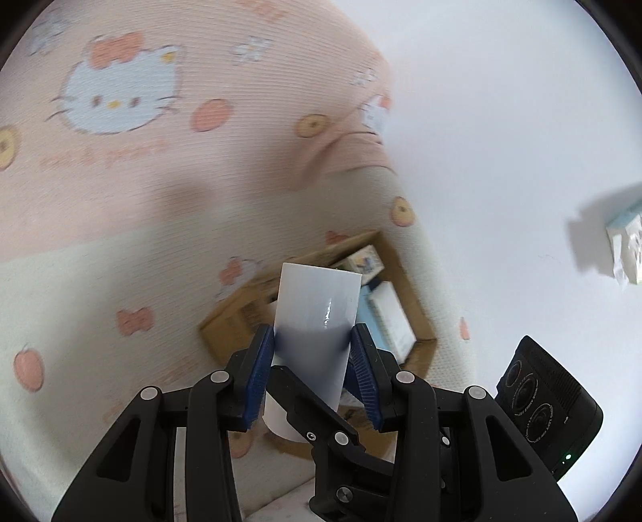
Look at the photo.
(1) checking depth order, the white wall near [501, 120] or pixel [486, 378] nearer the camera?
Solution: Pretty sure it's the white wall near [501, 120].
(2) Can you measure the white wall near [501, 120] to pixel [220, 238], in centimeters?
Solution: I'd say 61.4 cm.
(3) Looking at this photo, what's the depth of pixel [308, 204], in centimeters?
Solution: The depth is 49.6 cm.
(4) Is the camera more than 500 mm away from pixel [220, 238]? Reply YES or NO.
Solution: NO
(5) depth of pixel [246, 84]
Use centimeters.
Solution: 28.1 cm or so.
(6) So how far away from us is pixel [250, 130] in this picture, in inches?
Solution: 14.3 in, roughly.
